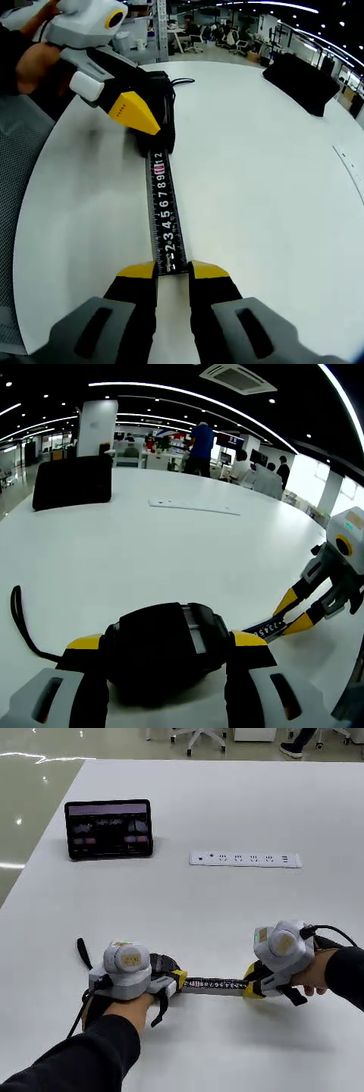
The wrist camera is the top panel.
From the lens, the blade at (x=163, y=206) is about 13.9 cm away.
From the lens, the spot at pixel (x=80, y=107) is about 27.8 cm away.
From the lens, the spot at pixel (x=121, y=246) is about 13.0 cm away.
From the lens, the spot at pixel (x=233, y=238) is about 13.7 cm away.
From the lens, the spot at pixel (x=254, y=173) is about 17.7 cm away.
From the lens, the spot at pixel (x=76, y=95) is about 32.4 cm away.
